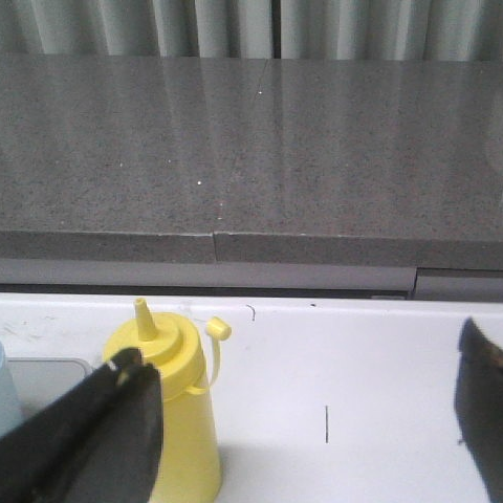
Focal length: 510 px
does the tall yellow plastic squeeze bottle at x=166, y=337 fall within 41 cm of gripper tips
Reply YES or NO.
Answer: YES
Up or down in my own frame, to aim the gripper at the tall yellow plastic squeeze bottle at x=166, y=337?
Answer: down
